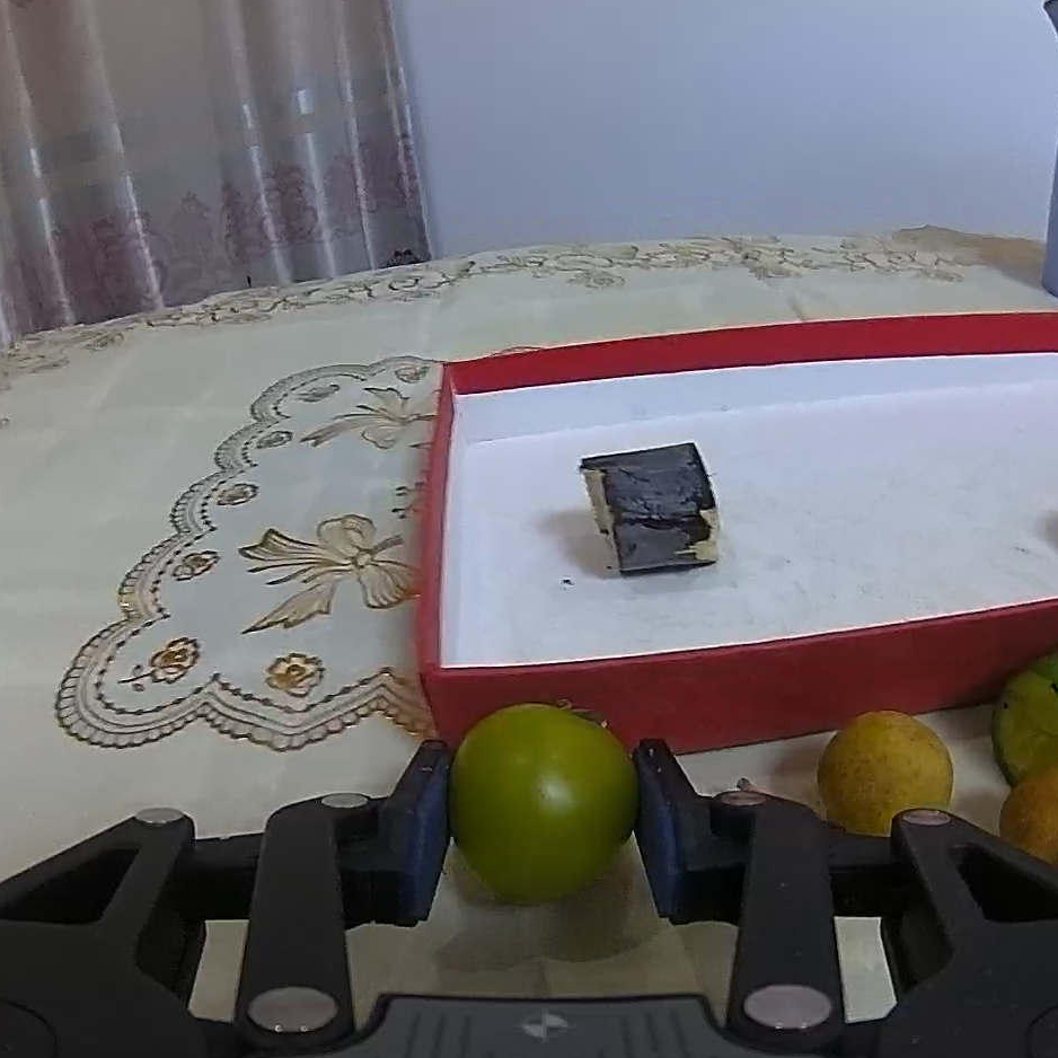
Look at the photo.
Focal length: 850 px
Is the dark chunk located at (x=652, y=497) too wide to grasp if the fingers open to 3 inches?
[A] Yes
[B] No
[B] No
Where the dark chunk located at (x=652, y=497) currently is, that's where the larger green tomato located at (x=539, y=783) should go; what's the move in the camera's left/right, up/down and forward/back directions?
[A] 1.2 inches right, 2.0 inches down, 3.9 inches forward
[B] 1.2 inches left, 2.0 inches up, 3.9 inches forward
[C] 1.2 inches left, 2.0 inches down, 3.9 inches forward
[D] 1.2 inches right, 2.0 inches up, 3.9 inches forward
[D] 1.2 inches right, 2.0 inches up, 3.9 inches forward
